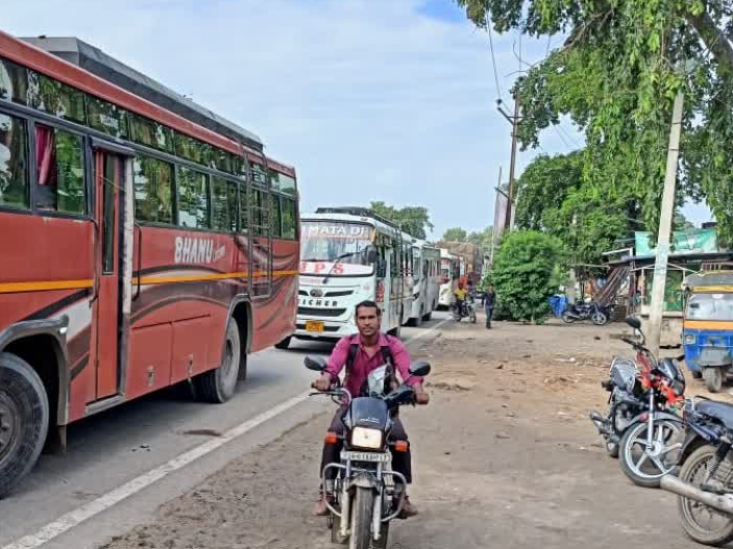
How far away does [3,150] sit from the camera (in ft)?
18.2

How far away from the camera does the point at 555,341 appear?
24232 millimetres

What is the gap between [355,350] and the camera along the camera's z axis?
17.7 ft

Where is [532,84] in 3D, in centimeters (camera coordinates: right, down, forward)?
(523, -604, 2878)

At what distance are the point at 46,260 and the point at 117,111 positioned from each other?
6.37ft

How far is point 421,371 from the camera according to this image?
5.11 meters

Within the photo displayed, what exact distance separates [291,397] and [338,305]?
20.3 ft

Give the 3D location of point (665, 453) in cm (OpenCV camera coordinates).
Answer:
(245, 148, 758)

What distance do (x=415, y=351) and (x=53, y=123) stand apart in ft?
46.5

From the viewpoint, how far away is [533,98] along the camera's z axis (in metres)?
30.9

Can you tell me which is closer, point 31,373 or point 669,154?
point 31,373

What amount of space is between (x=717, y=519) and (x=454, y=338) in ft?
60.8

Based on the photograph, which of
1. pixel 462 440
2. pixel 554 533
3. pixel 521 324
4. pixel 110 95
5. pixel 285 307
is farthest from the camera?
pixel 521 324

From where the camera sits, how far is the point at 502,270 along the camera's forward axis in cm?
3246

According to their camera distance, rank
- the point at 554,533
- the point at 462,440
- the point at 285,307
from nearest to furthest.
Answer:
1. the point at 554,533
2. the point at 462,440
3. the point at 285,307

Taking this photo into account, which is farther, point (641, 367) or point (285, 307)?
point (285, 307)

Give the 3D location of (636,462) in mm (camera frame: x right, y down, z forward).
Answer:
(2254, 1576, 7699)

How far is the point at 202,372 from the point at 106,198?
3.19 m

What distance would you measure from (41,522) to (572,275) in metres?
38.1

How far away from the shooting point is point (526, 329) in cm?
2887

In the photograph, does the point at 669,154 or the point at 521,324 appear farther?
the point at 521,324

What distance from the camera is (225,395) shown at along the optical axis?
10.6 meters

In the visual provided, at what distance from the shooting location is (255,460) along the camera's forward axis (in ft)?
24.5
